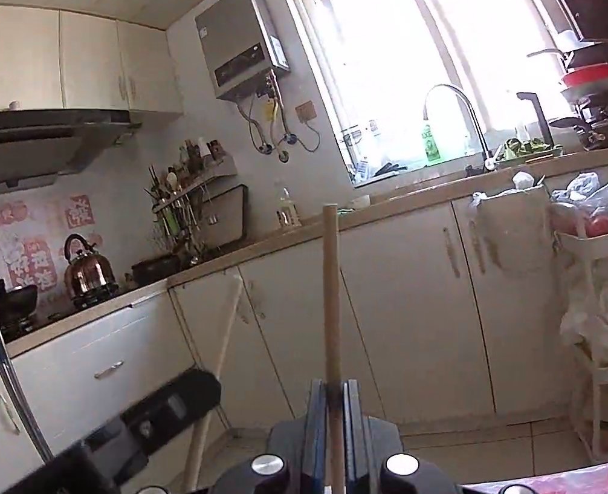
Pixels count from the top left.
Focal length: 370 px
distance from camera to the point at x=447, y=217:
94 centimeters.
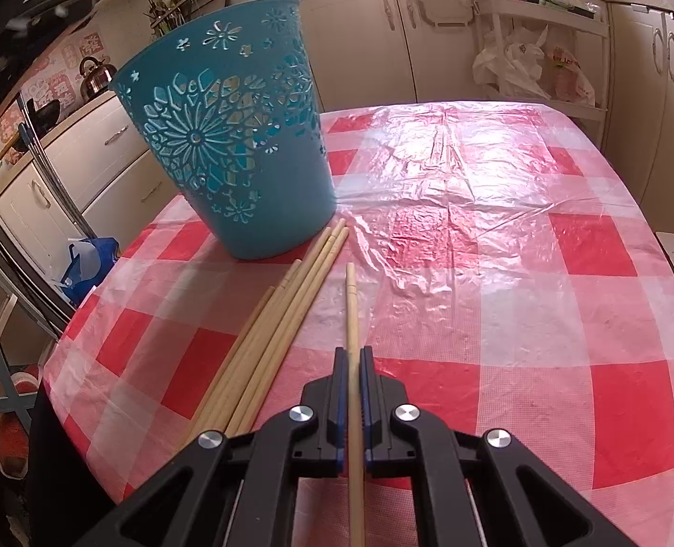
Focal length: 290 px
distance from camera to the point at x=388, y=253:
17 centimeters.
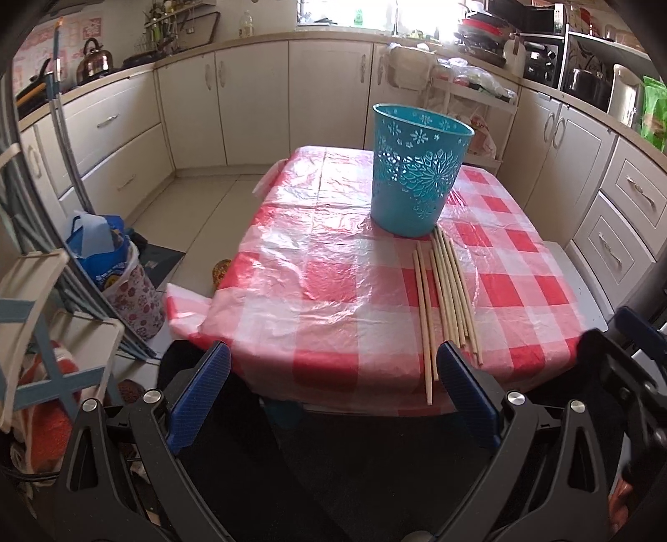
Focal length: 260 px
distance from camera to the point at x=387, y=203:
32 centimeters.
